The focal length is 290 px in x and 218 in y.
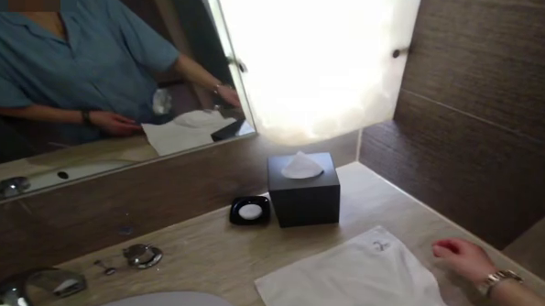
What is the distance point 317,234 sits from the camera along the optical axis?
1.894ft

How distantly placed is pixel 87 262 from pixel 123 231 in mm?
102

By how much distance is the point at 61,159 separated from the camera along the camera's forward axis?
1094 mm

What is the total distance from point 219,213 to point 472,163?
20.99 inches

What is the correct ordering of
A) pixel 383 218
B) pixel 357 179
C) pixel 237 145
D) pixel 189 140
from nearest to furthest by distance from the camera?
pixel 383 218 → pixel 237 145 → pixel 357 179 → pixel 189 140

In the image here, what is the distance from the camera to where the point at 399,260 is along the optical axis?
471mm

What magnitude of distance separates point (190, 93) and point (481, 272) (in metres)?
2.46

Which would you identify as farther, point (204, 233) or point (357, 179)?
point (357, 179)

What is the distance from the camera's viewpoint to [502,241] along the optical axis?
1.467 ft

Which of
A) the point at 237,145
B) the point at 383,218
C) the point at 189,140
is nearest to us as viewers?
the point at 383,218

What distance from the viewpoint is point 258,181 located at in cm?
70.1

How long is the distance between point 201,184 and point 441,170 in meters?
0.50

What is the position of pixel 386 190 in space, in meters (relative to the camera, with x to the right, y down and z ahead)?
(0.277, 0.112, 0.676)

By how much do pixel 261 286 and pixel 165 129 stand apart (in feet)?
2.66

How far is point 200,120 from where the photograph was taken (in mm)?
1105

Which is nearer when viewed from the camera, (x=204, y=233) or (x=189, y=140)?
(x=204, y=233)

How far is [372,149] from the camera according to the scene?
729mm

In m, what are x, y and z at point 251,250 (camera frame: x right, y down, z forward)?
(-0.048, 0.257, 0.558)

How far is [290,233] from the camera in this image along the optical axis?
586 millimetres

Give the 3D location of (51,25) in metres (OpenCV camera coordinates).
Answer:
(-0.526, -0.385, 0.982)

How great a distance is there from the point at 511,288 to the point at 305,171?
1.310 feet

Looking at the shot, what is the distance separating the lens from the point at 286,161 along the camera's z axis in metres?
0.57

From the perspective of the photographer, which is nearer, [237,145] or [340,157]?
[237,145]
